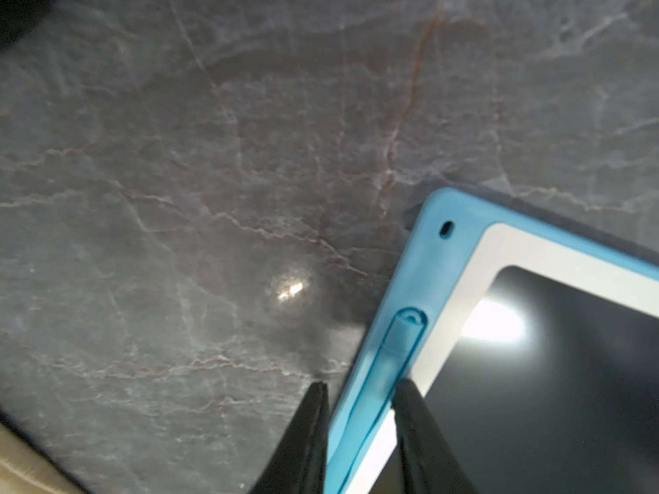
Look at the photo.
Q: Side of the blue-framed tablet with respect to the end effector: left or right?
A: right
